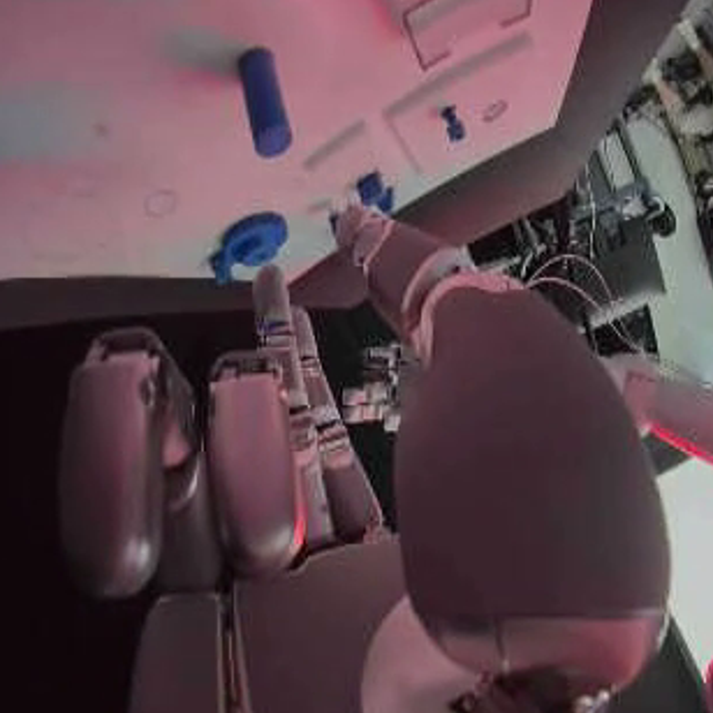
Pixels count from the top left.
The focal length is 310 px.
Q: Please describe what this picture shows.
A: A jointed robotic hand reaches toward a pale, pink-lit surface holding several blue objects, with cables and equipment in the background.
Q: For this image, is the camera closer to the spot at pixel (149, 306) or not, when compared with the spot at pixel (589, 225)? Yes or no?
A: yes
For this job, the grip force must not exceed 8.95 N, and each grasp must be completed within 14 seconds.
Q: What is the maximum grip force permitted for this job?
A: The maximum permitted grip force is 8.95 N.
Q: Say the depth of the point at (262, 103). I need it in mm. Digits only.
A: 105
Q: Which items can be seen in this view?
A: Robotic hand, blue cylinder, round blue object, small blue pieces, pale work surface, cables, background equipment
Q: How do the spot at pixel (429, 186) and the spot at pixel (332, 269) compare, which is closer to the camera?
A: spot at pixel (429, 186)
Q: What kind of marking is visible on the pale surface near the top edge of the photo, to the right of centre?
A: A dark, partial rectangular outline
